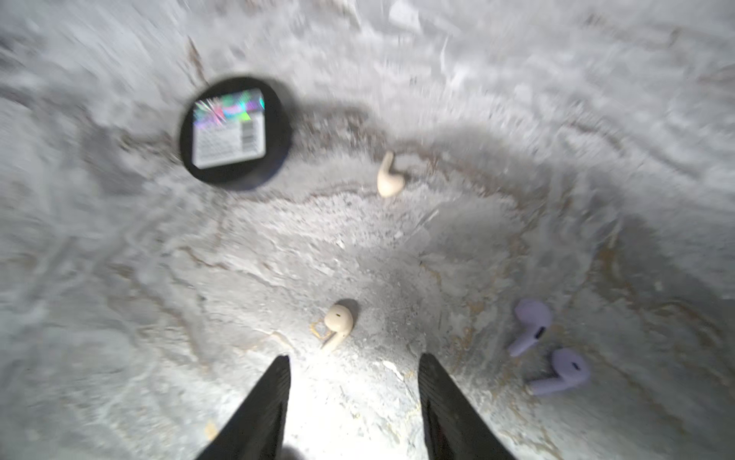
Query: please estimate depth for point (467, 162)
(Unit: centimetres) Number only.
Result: 18
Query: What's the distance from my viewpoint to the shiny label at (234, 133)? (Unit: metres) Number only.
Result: 0.18
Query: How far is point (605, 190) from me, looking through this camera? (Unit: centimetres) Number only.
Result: 16
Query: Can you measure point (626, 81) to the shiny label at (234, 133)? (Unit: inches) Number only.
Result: 11
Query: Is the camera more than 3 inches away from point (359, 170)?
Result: yes
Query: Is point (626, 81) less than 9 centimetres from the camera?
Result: no
